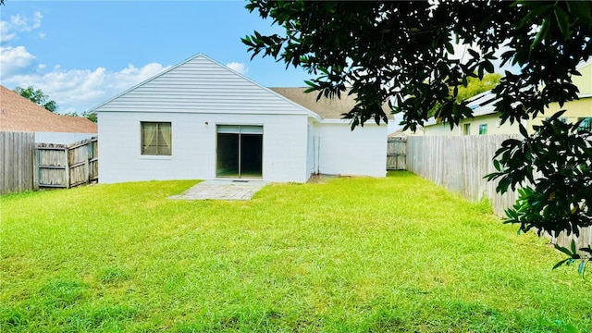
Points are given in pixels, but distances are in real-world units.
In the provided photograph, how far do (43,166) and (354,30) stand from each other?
41.1ft

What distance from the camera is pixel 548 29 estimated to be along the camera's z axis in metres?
0.78

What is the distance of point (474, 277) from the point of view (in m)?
4.09

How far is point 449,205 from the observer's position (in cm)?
827

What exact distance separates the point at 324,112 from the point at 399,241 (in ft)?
36.9

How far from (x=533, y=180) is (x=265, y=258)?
146 inches

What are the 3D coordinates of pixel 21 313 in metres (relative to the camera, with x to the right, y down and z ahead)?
(-2.54, 1.36, 3.30)

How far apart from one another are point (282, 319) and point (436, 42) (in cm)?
263

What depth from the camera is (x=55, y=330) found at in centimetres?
304

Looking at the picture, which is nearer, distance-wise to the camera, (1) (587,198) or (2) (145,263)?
(1) (587,198)

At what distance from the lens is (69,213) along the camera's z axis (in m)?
7.59

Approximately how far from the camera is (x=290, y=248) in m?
5.23

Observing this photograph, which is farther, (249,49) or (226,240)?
(226,240)

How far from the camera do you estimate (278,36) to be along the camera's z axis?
5.98 feet

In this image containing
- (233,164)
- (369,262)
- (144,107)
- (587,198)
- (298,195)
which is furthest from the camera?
(233,164)

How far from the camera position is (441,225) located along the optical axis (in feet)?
21.3

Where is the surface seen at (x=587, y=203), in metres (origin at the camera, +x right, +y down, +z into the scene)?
(1.19, 0.15, 1.46)

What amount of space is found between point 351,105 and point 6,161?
499 inches

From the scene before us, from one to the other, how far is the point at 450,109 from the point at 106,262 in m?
4.65

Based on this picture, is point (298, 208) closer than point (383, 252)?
No

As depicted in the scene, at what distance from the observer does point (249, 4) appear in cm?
203

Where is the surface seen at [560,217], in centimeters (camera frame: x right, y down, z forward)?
(125, 24, 169)

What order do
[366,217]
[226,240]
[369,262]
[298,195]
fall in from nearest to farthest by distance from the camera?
[369,262], [226,240], [366,217], [298,195]
